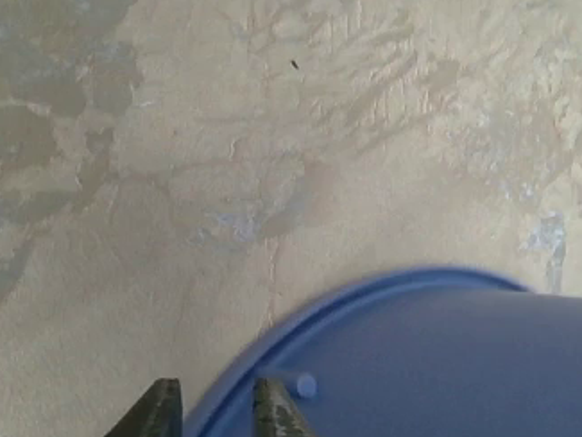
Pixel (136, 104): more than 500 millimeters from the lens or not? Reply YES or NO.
NO
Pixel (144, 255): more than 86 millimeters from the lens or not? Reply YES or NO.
YES
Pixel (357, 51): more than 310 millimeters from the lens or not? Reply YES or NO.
NO
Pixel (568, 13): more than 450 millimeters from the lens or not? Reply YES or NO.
NO
